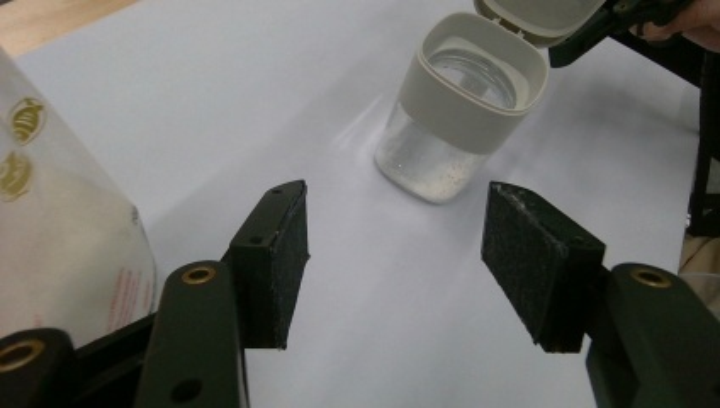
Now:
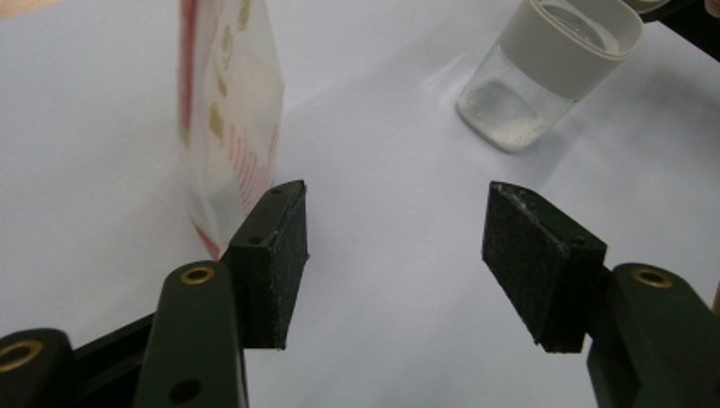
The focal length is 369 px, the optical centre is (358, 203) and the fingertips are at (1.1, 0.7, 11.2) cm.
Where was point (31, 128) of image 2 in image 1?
out of view
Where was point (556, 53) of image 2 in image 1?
[456, 113]
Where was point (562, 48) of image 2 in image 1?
[461, 108]
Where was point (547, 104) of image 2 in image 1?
[462, 159]
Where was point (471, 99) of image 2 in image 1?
[389, 151]
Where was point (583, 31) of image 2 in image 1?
[490, 70]
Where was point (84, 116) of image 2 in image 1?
out of view
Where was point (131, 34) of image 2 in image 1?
out of view
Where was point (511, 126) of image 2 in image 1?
[433, 180]
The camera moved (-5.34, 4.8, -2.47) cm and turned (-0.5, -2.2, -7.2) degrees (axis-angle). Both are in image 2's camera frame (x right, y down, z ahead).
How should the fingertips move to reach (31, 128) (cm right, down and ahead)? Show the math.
Match in image 1: out of view, so can't triangulate
Estimated depth ≈ 21.5 cm
Right of the camera ≈ -19.3 cm
Down from the camera ≈ -4.4 cm
From the fingertips = (right, down, depth) - fingertips = (-19.3, -4.4, 21.5) - (1.1, 0.7, 11.2) = (-20.4, -5.1, 10.3) cm
Between the fingers? no
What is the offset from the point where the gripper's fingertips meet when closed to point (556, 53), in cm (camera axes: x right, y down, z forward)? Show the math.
Match in image 1: (456, 113)
Lens distortion: small
Without the rotation = (456, 113) rotated by (0.5, 2.2, 7.2) degrees = (482, 123)
Disparity in x = 482 - 556 = -74 px
Pixels from centre = 482 - 358 = 124 px
Depth = (focal length * move right - pixels from centre * move ahead) / disparity = (369 * (-5.34) - 124 * (-2.47)) / (-74) = (-1970.46 - (-306.28)) / (-74) = -1664.18 / (-74) = 22.5 cm
Right of the camera = (x - centre x) * depth / focal length = (556 - 358) * 22.5 / 369 = 12.1 cm
Down from the camera = (y - centre y) * depth / focal length = (53 - 203) * 22.5 / 369 = -9.1 cm
From the fingertips = (right, down, depth) - fingertips = (12.1, -9.1, 22.5) - (1.1, 0.7, 11.2) = (11.0, -9.8, 11.3) cm
Between the fingers? no
